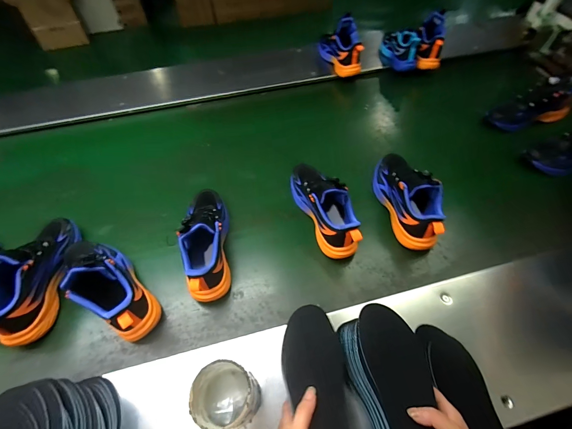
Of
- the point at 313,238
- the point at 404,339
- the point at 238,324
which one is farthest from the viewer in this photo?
the point at 313,238

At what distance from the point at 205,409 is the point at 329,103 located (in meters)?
1.025

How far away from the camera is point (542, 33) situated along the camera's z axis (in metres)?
1.323

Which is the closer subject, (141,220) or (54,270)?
(54,270)

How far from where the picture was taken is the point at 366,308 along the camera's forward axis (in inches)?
17.70

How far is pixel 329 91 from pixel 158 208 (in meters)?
0.743

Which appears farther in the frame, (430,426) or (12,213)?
(12,213)

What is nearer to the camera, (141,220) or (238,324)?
(238,324)

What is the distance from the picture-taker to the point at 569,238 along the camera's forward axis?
0.945 metres

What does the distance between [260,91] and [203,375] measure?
0.995 meters

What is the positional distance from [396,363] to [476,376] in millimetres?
207

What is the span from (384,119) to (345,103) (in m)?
0.157

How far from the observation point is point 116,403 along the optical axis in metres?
0.474

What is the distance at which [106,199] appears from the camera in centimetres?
78.9

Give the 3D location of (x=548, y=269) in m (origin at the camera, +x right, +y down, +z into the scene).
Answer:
(0.970, 0.203, 1.074)

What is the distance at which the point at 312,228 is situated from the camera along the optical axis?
2.286ft

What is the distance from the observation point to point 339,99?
1087 mm

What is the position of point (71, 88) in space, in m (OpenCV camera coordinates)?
(-1.106, -0.649, 1.495)

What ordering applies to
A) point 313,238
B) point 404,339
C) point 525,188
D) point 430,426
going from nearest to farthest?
point 430,426, point 404,339, point 313,238, point 525,188

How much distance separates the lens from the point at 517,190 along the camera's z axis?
1.045m

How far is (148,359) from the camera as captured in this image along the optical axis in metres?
0.539

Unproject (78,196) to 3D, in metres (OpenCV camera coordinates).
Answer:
(-0.572, -0.050, 0.803)

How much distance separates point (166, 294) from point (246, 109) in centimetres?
79.4
